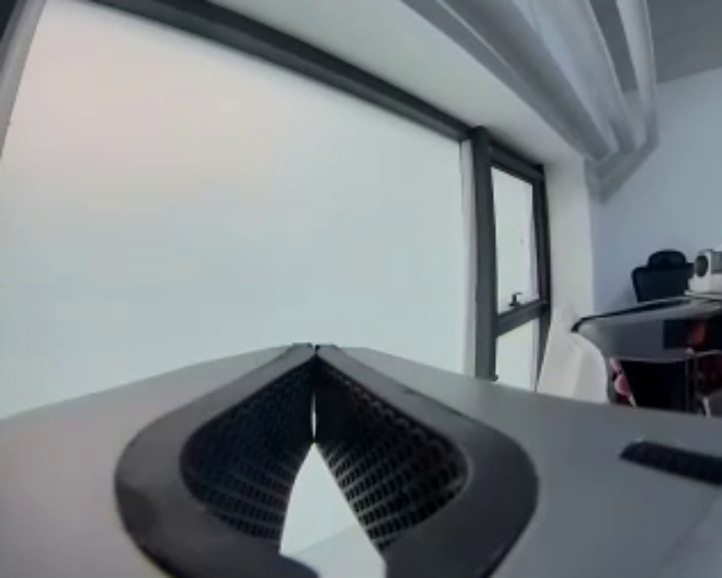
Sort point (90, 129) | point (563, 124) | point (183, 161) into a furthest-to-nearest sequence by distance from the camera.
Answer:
1. point (563, 124)
2. point (183, 161)
3. point (90, 129)

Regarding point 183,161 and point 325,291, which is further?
point 325,291

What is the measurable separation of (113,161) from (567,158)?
2.29 metres

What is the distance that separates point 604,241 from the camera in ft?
7.33

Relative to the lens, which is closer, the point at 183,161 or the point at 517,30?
the point at 183,161

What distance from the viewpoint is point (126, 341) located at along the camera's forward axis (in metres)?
0.60

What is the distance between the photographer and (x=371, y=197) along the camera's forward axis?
1045mm

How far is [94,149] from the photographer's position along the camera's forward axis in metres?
0.49

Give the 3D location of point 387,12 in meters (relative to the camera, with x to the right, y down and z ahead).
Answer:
(0.081, -0.614, 0.618)

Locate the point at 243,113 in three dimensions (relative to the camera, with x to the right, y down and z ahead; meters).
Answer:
(-0.276, -0.405, 0.704)

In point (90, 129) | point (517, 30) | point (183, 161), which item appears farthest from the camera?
point (517, 30)

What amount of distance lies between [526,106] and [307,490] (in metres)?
1.48

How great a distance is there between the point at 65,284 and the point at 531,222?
7.294 ft

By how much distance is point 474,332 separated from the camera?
155.1cm

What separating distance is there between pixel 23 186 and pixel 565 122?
2210 millimetres

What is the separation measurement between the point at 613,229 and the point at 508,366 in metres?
1.53

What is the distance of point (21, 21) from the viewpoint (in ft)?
1.00

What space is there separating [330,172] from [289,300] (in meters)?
0.37

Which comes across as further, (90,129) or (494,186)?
(494,186)

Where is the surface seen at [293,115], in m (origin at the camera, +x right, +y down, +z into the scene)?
(-0.172, -0.448, 0.807)

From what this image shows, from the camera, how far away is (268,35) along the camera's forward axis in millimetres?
652

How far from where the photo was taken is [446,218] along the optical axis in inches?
54.19

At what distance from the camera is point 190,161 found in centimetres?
63.5
